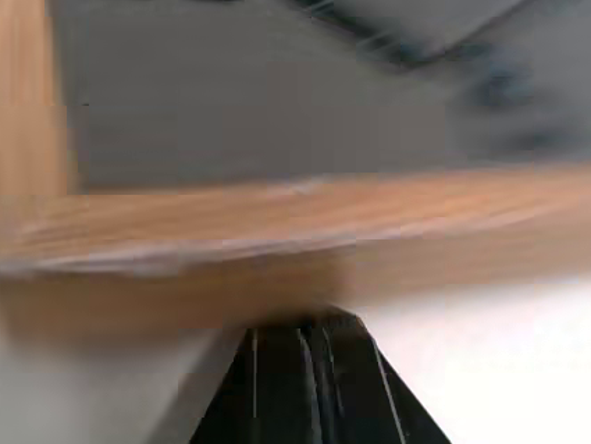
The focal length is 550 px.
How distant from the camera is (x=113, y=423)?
8.5 cm

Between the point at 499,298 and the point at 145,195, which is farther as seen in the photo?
the point at 499,298

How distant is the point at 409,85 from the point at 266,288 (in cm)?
4.9

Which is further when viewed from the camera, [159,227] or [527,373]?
[527,373]

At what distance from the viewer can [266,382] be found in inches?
2.62

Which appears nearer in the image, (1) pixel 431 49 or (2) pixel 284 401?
(2) pixel 284 401

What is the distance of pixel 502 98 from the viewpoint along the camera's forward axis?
109 millimetres

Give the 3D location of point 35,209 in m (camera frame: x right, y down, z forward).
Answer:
(-0.031, -0.002, 0.063)

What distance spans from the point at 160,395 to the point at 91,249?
3.3 cm

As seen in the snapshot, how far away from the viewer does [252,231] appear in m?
0.070

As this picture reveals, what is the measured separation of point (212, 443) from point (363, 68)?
7.1cm

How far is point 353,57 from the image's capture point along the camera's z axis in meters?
0.104

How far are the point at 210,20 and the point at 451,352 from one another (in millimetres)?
75

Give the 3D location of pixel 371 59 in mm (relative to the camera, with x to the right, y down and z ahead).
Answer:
(14, -30, 106)

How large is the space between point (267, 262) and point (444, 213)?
1.09 inches

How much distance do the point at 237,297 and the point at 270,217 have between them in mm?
14

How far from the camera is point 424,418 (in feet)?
0.216

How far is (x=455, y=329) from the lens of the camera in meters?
0.106

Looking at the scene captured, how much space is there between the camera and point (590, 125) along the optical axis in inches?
4.32

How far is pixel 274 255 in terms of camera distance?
72 mm

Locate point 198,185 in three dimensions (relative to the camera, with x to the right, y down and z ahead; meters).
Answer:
(-0.013, -0.005, 0.074)
